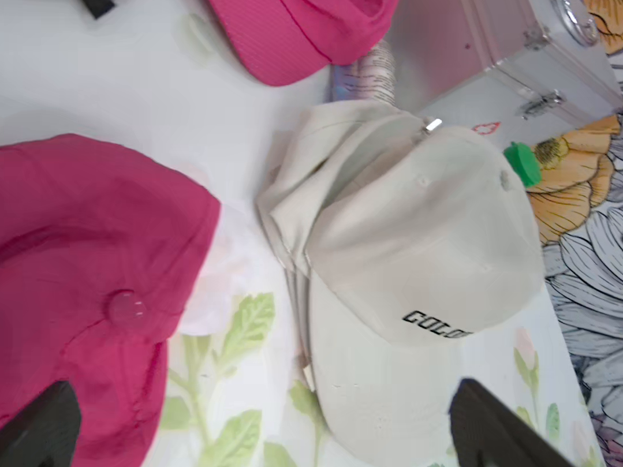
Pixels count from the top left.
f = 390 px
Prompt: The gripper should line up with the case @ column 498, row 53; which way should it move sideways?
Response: Right.

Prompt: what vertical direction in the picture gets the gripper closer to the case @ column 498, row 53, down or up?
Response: Up.

